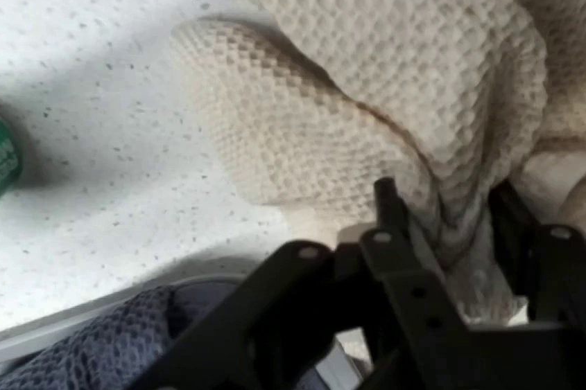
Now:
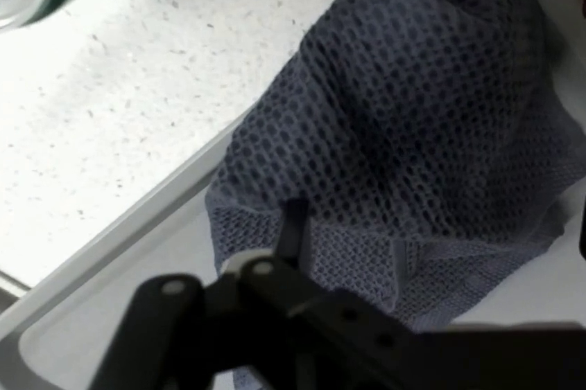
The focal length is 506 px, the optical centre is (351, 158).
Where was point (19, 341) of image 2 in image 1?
out of view
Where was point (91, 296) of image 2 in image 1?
out of view
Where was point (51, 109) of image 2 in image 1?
out of view
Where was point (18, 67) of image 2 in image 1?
out of view
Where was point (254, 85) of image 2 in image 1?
[57, 299]
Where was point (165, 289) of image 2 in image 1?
on the gripper
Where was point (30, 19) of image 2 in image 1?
out of view
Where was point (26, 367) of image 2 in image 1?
out of view
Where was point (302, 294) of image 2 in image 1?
on the gripper
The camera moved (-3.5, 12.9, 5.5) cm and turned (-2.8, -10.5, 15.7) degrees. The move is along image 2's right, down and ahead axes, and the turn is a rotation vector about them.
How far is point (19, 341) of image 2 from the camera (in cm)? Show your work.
Match in image 1: out of view, so can't triangulate
Depth by eye ~ 32.3 cm
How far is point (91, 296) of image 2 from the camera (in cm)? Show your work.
Match in image 1: out of view, so can't triangulate
Depth by eye ~ 30.5 cm
